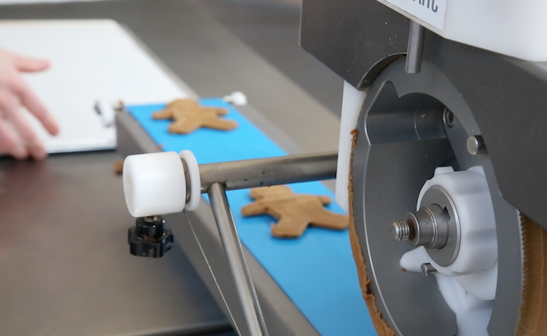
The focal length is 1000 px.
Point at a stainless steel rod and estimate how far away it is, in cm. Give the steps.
Pixel: (269, 170)
Edges: (201, 176), (335, 164)
Apparent size = √((335 - 201)² + (176 - 164)²) = 135 px
Actual size ≈ 11.8 cm
Depth = focal length · actual size / apparent size = 1000 · 11.8 / 135 = 87.4 cm
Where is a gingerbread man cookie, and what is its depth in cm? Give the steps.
Pixel: (293, 211)
Edges: (244, 206), (348, 223)
Apparent size = √((348 - 244)² + (223 - 206)²) = 105 px
Actual size ≈ 10.9 cm
Depth = focal length · actual size / apparent size = 1000 · 10.9 / 105 = 103.8 cm
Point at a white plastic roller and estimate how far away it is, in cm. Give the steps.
Pixel: (161, 183)
Edges: (123, 188), (199, 178)
Apparent size = √((199 - 123)² + (188 - 178)²) = 77 px
Actual size ≈ 6.3 cm
Depth = focal length · actual size / apparent size = 1000 · 6.3 / 77 = 81.8 cm
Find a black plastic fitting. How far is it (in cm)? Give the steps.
Pixel: (149, 237)
Edges: (127, 237), (173, 238)
Apparent size = √((173 - 127)² + (238 - 237)²) = 46 px
Actual size ≈ 3.9 cm
Depth = focal length · actual size / apparent size = 1000 · 3.9 / 46 = 84.8 cm
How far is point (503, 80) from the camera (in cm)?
63.1
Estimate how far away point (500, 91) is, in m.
0.633
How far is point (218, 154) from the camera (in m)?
1.155
